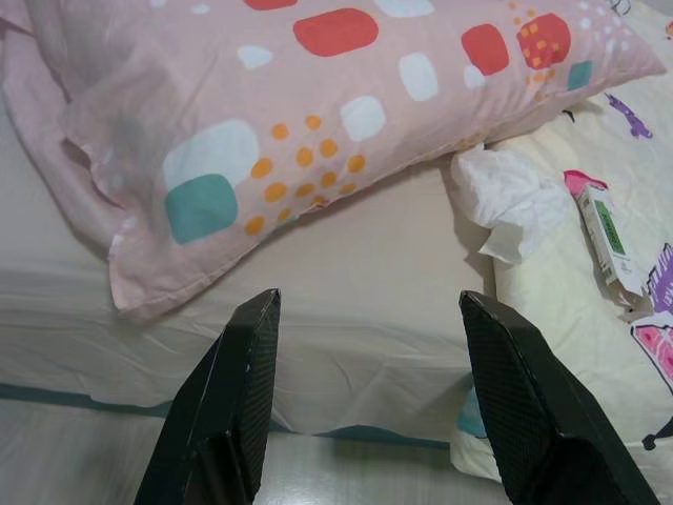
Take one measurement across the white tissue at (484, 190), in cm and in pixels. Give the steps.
Actual span ≈ 12.1 cm
Endpoints: (451, 165), (543, 236)
Apparent span = sqrt((543 - 451)^2 + (236 - 165)^2) = 116 px
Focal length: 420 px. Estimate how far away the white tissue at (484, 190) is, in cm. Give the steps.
Depth = focal length * actual span / apparent span = 420 * 12.1 / 116 = 43.8 cm
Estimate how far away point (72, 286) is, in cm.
33.9
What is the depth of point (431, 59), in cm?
36.0
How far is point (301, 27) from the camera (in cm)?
33.6
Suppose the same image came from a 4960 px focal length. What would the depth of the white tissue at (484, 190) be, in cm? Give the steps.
Depth = focal length * actual span / apparent span = 4960 * 12.1 / 116 = 517.4 cm
